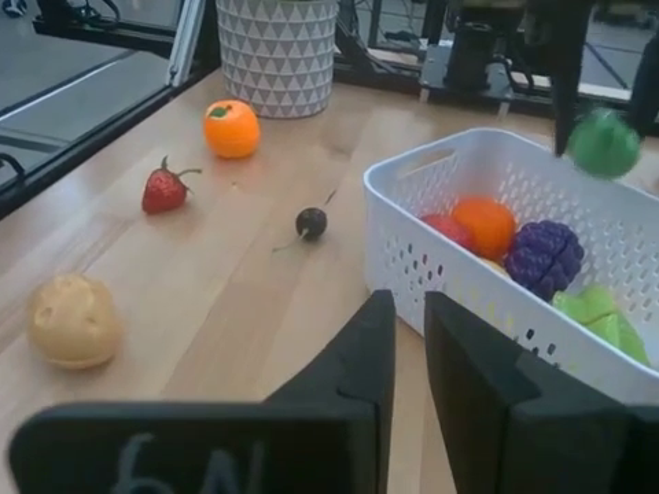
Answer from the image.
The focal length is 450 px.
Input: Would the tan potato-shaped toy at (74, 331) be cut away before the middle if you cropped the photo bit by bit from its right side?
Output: no
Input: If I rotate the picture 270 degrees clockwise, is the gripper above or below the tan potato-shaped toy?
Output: above
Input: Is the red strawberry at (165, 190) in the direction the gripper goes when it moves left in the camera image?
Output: yes
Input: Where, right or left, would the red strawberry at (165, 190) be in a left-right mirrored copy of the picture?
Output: right
